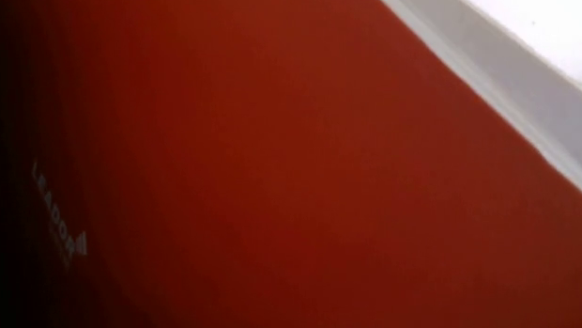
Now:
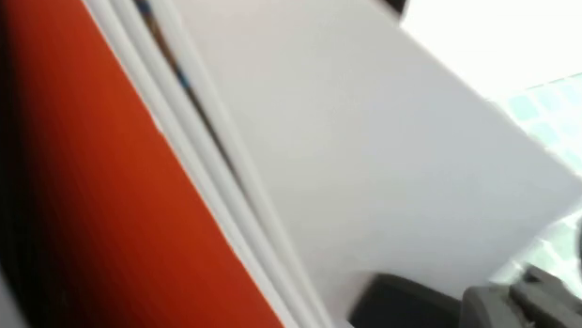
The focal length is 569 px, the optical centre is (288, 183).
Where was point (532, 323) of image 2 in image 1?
on the gripper
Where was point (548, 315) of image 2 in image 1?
on the gripper
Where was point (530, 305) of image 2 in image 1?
on the gripper
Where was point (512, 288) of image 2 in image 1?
on the gripper
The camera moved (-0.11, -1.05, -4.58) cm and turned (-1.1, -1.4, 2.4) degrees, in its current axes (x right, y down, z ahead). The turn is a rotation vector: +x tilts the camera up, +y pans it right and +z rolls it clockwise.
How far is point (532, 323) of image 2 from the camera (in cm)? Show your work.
In image 1: it moves with the camera, so can't triangulate
Depth ~ 9.8 cm
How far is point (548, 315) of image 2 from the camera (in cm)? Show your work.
In image 1: it moves with the camera, so can't triangulate
Depth ~ 9.9 cm
